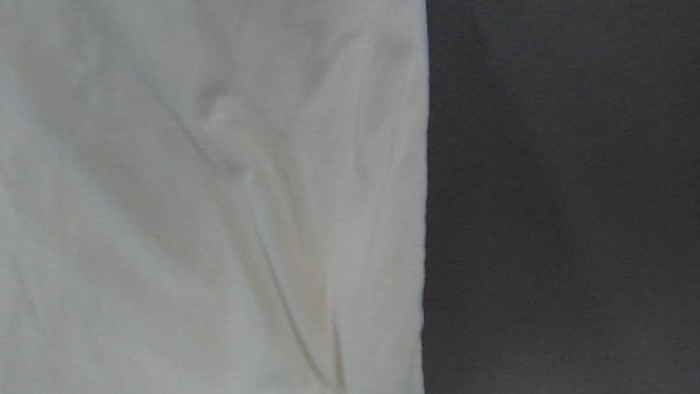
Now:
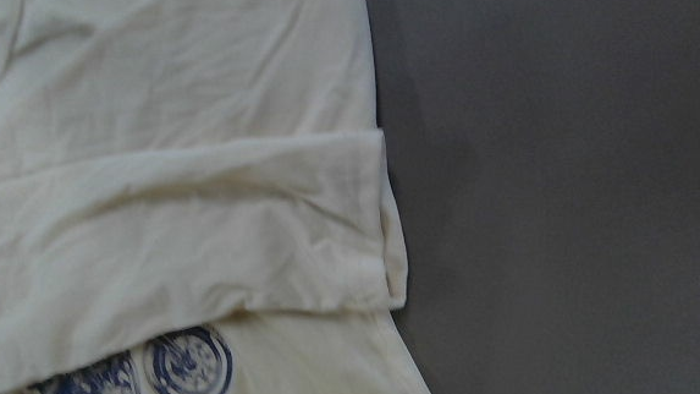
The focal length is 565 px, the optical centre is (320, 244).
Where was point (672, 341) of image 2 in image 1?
out of view
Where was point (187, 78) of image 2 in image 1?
out of view
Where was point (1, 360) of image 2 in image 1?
out of view
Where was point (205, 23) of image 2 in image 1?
out of view
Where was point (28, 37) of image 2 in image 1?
out of view
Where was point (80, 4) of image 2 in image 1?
out of view
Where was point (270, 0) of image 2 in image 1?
out of view
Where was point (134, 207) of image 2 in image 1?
out of view
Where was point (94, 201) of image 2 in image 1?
out of view
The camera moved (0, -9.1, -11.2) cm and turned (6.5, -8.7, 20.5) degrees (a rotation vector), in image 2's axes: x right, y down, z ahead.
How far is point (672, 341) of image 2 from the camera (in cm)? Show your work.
Match in image 1: out of view, so can't triangulate
Depth by eye ≈ 26.7 cm
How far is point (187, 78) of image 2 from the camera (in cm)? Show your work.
Match in image 1: out of view, so can't triangulate
Depth by eye ≈ 29.9 cm
